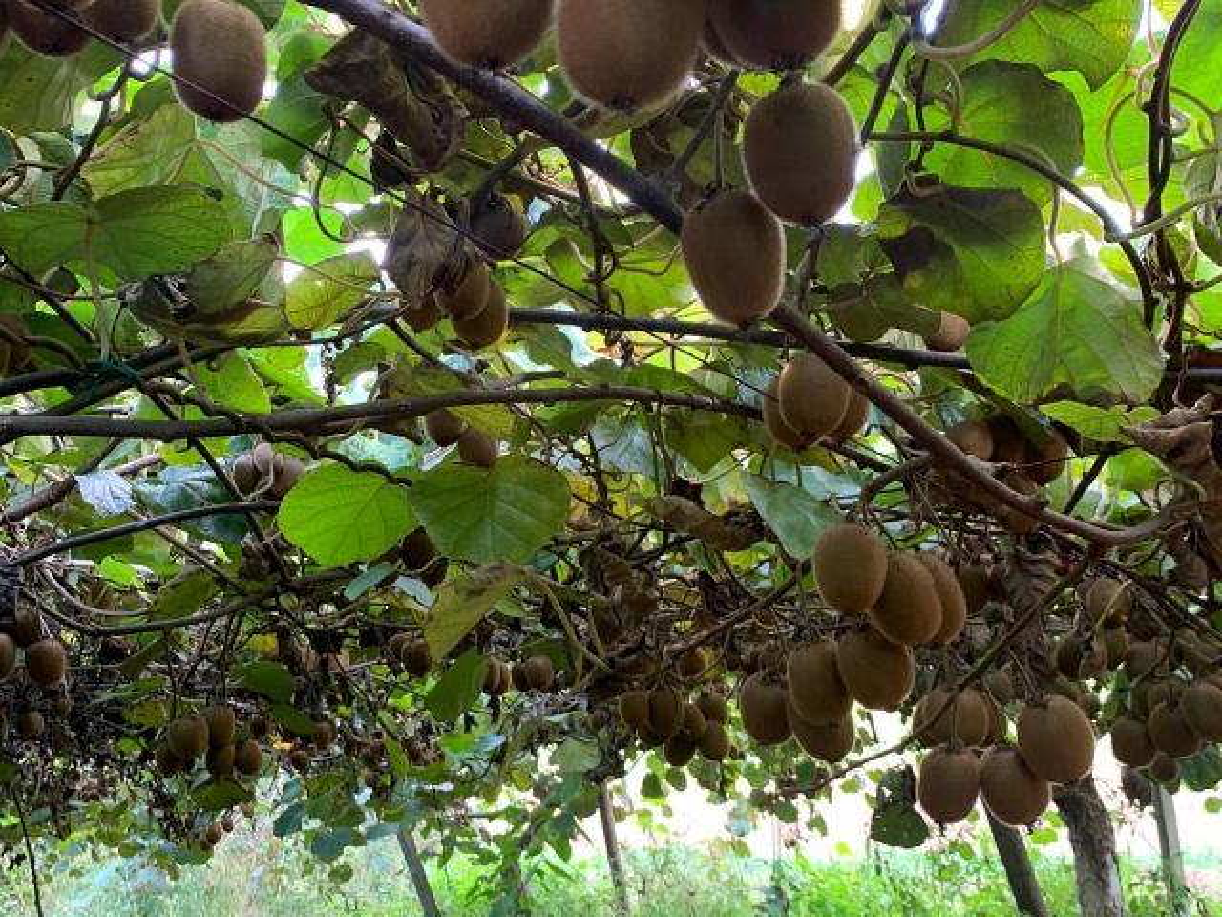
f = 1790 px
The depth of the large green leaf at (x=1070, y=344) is 110 centimetres.
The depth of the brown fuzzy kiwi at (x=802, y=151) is 81 centimetres.
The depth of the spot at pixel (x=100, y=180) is 110 centimetres.
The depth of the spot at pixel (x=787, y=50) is 74 centimetres.
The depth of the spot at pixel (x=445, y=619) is 117 centimetres.
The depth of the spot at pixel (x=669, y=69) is 74 centimetres.
